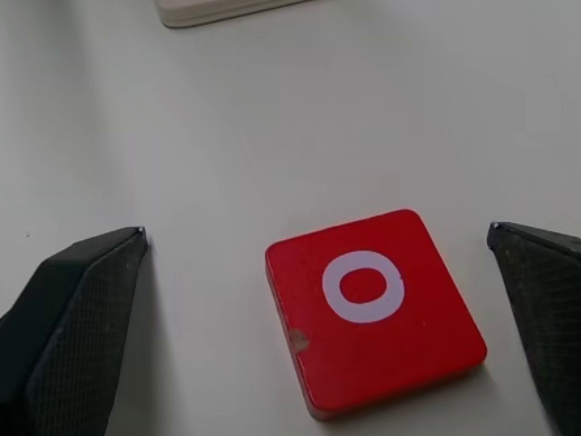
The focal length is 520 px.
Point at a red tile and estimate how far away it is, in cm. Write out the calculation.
Location: (377, 324)
Opposite edges: (347, 224), (402, 391)
Span in the image = √((402 − 347)² + (391 − 224)²) = 176 px
True span ≈ 3.1 cm
Depth = focal length × true span ÷ span in the image = 520 × 3.1 ÷ 176 = 9.2 cm
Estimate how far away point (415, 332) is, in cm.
8.8
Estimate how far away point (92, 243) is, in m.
0.085
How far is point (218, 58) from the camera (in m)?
0.143
